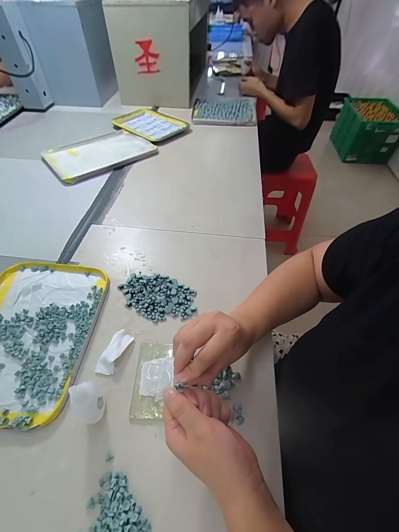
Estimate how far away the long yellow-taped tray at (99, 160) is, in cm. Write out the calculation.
Edge pixels: (51, 172), (152, 143)
Actual span: about 32.5 cm
Apparent span = sqrt((152 - 51)^2 + (172 - 143)^2) = 105 px
Focal length: about 240 px
Depth = focal length * actual span / apparent span = 240 * 32.5 / 105 = 74.3 cm
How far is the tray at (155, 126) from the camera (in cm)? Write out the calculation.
Edge pixels: (112, 120), (188, 127)
Actual span: about 28.1 cm
Apparent span = sqrt((188 - 112)^2 + (127 - 120)^2) = 76 px
Depth = focal length * actual span / apparent span = 240 * 28.1 / 76 = 88.7 cm
